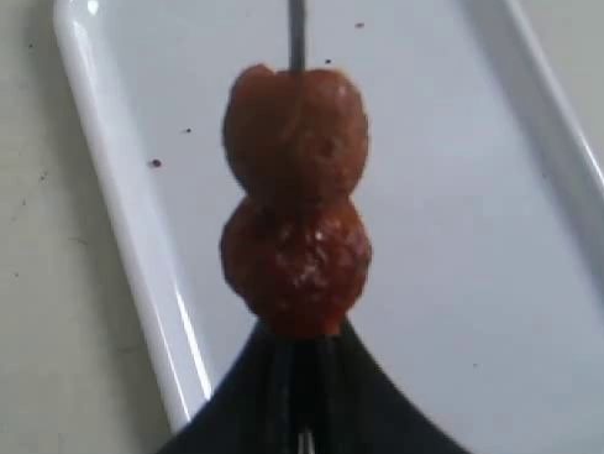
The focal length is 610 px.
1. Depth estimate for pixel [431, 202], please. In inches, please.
Approx. 10.0 inches.
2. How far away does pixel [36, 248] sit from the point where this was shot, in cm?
Approx. 23.2 centimetres.
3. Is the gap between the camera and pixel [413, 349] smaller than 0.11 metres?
No.
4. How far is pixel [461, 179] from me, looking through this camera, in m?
Approx. 0.259 metres.
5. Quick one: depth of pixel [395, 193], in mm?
Approx. 253 millimetres.
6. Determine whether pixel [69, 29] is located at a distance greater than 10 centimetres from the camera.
Yes.
